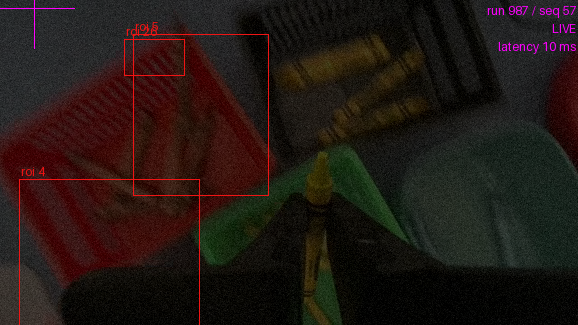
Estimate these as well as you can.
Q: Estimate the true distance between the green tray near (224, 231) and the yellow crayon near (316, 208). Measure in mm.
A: My estimate is 120 millimeters.
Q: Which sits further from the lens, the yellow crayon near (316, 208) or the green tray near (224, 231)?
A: My answer is the green tray.
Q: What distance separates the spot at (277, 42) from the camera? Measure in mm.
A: Depth: 229 millimeters.
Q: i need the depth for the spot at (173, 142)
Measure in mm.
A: Looks like 227 millimeters.
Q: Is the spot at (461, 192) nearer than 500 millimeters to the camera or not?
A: yes
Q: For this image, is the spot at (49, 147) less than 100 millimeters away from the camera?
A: no
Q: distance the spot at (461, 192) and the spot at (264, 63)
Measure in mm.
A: It comes to 188 millimeters.
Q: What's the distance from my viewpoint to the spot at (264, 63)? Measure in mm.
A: Estimated at 234 millimeters.
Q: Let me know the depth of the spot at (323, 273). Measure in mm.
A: About 227 millimeters.
